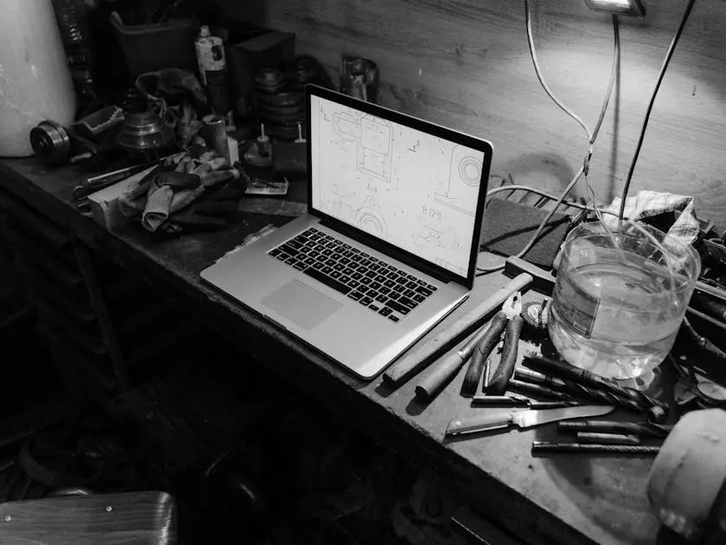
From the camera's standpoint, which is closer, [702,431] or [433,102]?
[702,431]

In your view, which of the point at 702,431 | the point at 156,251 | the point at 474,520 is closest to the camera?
the point at 702,431

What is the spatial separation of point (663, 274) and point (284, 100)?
3.26 feet

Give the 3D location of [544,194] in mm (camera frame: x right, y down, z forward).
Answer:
(392, -169, 1326)

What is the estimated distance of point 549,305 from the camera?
3.42 feet

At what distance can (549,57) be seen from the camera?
4.05 feet

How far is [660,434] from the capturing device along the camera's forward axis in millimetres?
846

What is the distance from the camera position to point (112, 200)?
4.17 feet

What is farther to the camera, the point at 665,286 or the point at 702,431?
the point at 665,286

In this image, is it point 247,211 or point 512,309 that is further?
point 247,211

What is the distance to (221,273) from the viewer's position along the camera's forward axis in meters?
1.16

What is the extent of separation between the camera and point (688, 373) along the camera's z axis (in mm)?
935

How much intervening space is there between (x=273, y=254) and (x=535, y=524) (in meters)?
0.68

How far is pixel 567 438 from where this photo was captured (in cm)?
86

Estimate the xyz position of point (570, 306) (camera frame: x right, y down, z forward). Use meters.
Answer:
(0.32, 0.05, 0.94)

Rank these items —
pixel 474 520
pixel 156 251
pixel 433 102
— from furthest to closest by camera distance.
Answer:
1. pixel 433 102
2. pixel 156 251
3. pixel 474 520

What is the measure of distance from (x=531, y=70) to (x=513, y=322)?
57cm

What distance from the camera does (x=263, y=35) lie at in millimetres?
1690

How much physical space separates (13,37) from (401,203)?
0.97 meters

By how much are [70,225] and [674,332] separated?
4.07 ft

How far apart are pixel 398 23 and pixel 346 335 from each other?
816 mm

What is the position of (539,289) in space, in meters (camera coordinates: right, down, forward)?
(0.33, 0.03, 1.13)

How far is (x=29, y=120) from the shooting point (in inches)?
58.9
